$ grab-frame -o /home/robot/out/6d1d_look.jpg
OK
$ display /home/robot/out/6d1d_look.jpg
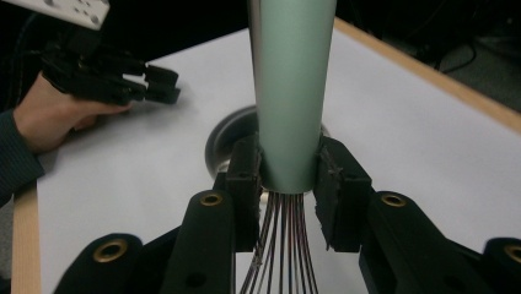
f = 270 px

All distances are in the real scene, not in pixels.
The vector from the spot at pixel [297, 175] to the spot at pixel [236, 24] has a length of 57.0 inches.
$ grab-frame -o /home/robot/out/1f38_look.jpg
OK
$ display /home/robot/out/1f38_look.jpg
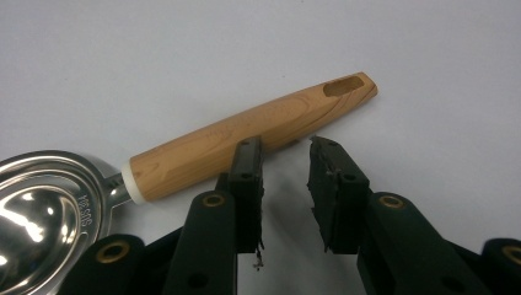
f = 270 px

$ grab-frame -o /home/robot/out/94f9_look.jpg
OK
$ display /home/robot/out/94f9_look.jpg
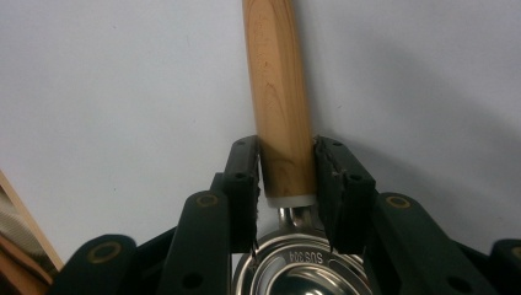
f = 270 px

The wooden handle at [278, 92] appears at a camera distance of 3.7 inches.
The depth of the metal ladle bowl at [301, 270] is 3.5 inches.
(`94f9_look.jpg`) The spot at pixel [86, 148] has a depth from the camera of 6.2 inches.
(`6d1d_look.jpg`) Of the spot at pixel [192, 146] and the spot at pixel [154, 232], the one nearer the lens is the spot at pixel [154, 232].
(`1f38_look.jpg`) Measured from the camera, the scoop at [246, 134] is 4.5 inches away.
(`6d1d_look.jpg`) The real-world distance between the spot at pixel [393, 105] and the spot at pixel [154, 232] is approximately 12.4 inches.
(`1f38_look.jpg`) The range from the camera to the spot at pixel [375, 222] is 2.5 inches.
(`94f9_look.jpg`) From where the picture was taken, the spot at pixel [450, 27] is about 3.9 inches away.
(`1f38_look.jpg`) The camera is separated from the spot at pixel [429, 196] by 4.6 inches.
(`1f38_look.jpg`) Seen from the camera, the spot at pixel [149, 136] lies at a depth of 5.4 inches.
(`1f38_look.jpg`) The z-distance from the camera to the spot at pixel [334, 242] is 3.0 inches.
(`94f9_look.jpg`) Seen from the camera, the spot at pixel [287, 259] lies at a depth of 3.6 inches.
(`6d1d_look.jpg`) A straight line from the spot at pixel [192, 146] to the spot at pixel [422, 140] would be 10.5 inches long.
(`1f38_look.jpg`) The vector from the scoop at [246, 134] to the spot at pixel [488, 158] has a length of 4.5 inches.
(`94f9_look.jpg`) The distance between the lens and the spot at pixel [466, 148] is 3.8 inches.
